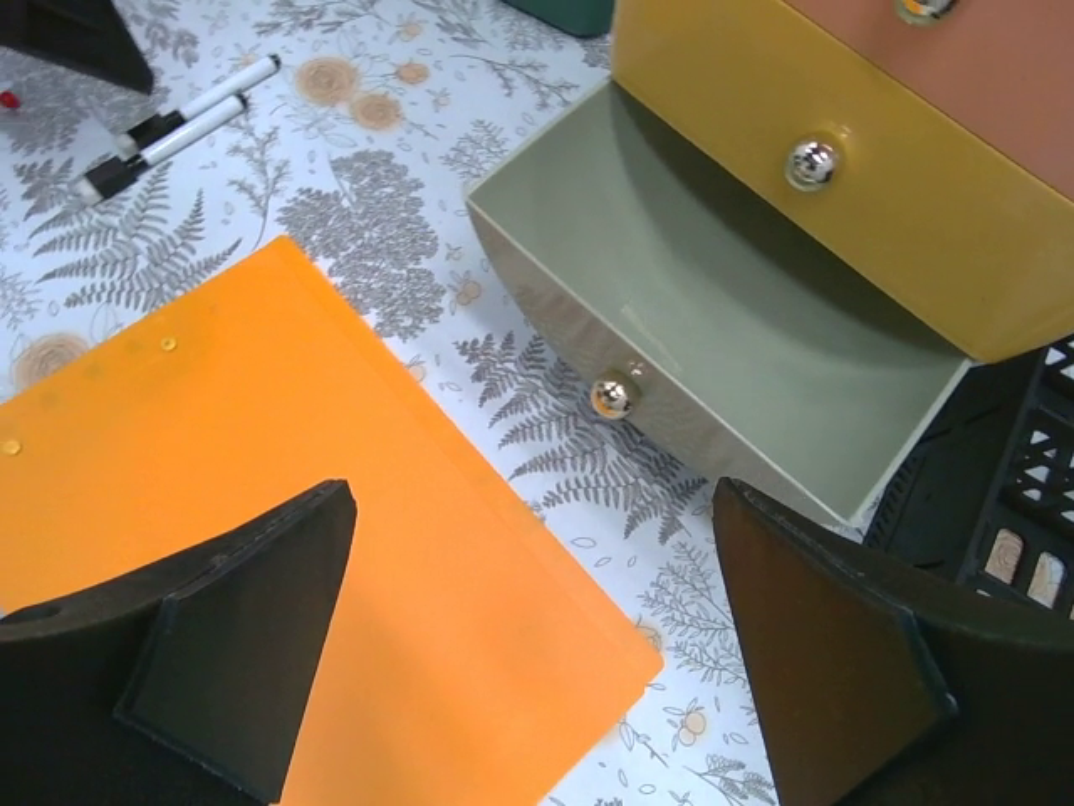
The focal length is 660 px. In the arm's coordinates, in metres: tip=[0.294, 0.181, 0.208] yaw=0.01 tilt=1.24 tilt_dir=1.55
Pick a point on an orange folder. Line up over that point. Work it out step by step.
Orange folder: at (479, 662)
Where the gripper would land: (507, 586)
Offset right in the image ~ -0.013 m
Offset up in the image ~ -0.035 m
Image right, in the arm's axes = (cos(yaw), sin(yaw)) = (cos(0.01), sin(0.01)) = (1.000, 0.010)
Image up, in the arm's axes = (-sin(yaw), cos(yaw)) = (-0.010, 1.000)
Move = offset right * image right + offset up * image up = -0.013 * (1.000, 0.010) + (-0.035) * (-0.010, 1.000) = (-0.013, -0.035) m
Target = tip + move = (0.294, 0.181) + (-0.013, -0.035) = (0.281, 0.146) m
Distance to move = sqrt((-0.013)**2 + (-0.035)**2) = 0.037 m
Lined up before moving (within 0.02 m)? 0.037 >= 0.02, so no
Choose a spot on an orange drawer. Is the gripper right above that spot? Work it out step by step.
Orange drawer: at (990, 62)
Where the gripper would land: (507, 586)
Offset right in the image ~ 0.138 m
Offset up in the image ~ 0.134 m
Image right, in the arm's axes = (cos(yaw), sin(yaw)) = (cos(0.01), sin(0.01)) = (1.000, 0.010)
Image up, in the arm's axes = (-sin(yaw), cos(yaw)) = (-0.010, 1.000)
Move = offset right * image right + offset up * image up = 0.138 * (1.000, 0.010) + 0.134 * (-0.010, 1.000) = (0.137, 0.135) m
Target = tip + move = (0.294, 0.181) + (0.137, 0.135) = (0.431, 0.316) m
Distance to move = sqrt(0.137**2 + 0.135**2) = 0.192 m
Lined up (within 0.02 m)? 0.192 >= 0.02, so no
